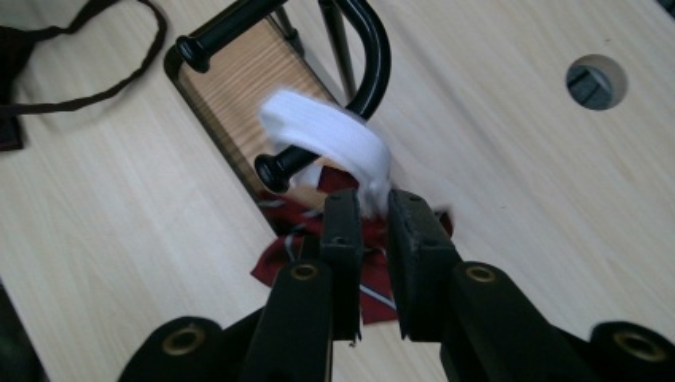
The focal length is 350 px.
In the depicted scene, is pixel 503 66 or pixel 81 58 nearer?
pixel 503 66

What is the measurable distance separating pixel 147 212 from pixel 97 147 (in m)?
0.077

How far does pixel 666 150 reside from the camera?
0.915 feet

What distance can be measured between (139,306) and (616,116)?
42.9 cm

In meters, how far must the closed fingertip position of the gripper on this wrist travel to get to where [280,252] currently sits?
0.157

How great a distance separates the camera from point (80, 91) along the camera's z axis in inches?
12.38

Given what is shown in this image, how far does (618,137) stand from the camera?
0.282 metres

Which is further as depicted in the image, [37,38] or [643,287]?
[37,38]

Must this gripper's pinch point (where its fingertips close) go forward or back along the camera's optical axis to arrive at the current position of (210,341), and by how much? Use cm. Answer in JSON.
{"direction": "back", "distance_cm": 5.8}

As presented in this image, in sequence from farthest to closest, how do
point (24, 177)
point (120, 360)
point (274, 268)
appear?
point (24, 177) → point (120, 360) → point (274, 268)

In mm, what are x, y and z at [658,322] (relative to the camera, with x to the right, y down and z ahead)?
(246, 100, 263)

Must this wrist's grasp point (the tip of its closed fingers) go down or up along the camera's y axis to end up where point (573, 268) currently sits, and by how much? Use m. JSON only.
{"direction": "down", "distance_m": 0.052}

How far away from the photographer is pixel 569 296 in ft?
0.884

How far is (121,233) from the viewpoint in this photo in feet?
0.972

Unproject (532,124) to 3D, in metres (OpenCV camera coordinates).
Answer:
(0.164, -0.056, 0.288)

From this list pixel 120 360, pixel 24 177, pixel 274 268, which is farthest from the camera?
pixel 24 177

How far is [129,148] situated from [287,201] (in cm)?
15.3

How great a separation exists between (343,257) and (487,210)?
0.786ft

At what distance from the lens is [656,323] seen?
0.863ft

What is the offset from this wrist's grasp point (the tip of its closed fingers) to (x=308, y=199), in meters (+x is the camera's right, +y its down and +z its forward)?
(-0.031, -0.002, 0.163)

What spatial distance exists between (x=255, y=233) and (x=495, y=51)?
10.18 inches

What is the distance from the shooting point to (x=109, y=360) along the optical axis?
0.929ft

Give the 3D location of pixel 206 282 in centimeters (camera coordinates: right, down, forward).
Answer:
(-10.8, 7.5, 28.7)

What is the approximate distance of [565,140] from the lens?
0.934 ft

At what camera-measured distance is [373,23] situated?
10.0cm

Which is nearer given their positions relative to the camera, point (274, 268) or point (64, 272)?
point (274, 268)

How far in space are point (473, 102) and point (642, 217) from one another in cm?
16.1
